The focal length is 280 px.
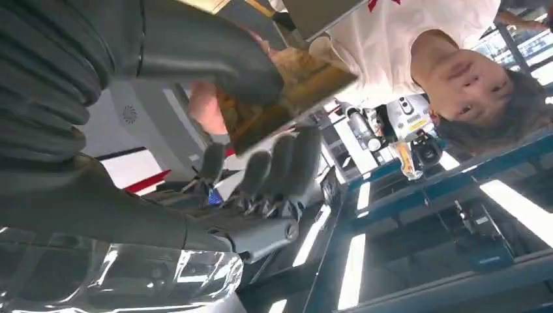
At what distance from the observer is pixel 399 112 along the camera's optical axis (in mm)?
1845

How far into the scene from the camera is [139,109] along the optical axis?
1.36 meters

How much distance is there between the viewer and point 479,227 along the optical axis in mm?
1349

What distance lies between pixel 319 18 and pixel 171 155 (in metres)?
1.21

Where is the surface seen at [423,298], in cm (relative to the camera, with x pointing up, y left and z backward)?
(-74.4, -77.8, -148.2)

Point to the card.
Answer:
(287,98)

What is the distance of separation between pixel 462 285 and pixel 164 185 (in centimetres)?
154.1

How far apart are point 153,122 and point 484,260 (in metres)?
1.67

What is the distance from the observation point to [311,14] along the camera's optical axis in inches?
10.64

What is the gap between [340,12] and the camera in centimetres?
25.6

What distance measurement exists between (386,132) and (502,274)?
1.04 meters

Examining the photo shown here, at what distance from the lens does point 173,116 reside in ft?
4.84

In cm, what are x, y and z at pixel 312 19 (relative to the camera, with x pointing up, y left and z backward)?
(13.4, -3.4, -26.9)

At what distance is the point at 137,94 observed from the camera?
136.2 centimetres

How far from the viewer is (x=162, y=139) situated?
134.3cm
